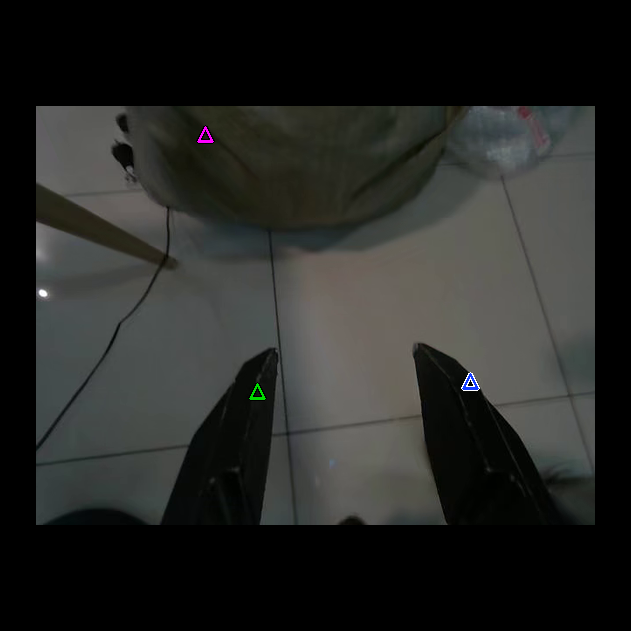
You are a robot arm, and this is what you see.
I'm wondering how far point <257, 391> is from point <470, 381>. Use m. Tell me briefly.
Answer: Approximately 0.054 meters.
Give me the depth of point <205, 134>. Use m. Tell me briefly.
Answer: Roughly 0.502 meters.
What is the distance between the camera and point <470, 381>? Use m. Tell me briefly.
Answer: 0.091 meters or so.
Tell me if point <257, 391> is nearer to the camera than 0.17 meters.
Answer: Yes
